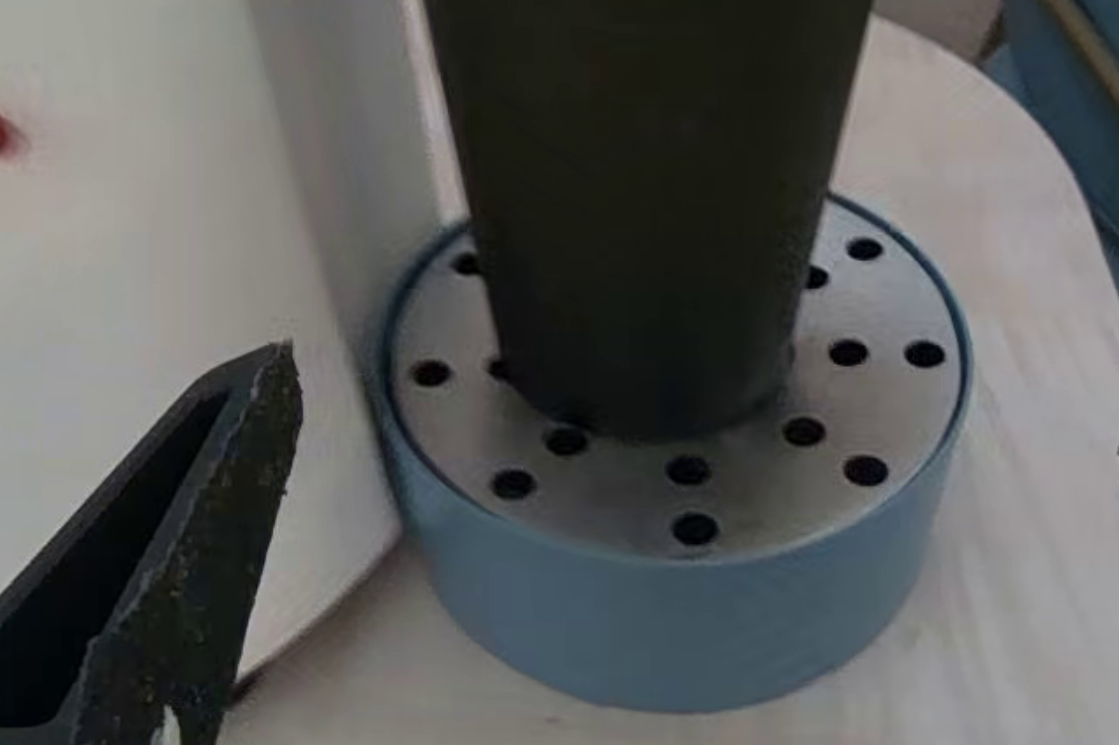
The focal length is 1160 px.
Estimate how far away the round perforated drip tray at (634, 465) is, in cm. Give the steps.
Real span ≈ 10.8 cm
Edges: (393, 483), (955, 442)
Span in pixels = √((955 - 393)² + (483 - 442)²) = 563 px
Distance = focal length × real span / span in pixels = 1160 × 10.8 / 563 = 22.3 cm
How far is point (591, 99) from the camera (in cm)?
17.1
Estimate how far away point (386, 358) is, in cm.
23.7
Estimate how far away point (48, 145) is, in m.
0.148
